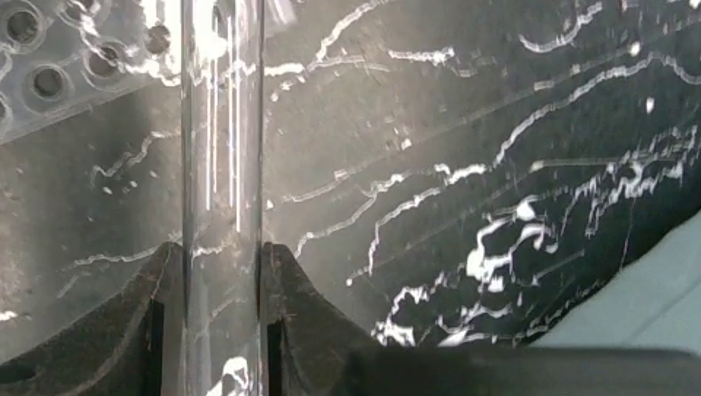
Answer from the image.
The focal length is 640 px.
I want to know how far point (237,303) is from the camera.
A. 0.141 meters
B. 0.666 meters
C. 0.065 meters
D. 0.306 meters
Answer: A. 0.141 meters
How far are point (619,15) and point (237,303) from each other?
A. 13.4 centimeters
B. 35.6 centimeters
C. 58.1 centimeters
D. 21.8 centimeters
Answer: D. 21.8 centimeters
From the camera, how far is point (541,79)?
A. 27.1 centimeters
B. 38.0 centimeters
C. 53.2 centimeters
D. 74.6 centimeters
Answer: A. 27.1 centimeters
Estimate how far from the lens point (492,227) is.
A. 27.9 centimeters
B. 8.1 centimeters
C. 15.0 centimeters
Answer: A. 27.9 centimeters
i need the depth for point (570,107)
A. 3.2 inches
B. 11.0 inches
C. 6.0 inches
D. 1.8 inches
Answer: B. 11.0 inches
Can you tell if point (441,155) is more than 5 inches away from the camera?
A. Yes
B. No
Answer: A. Yes
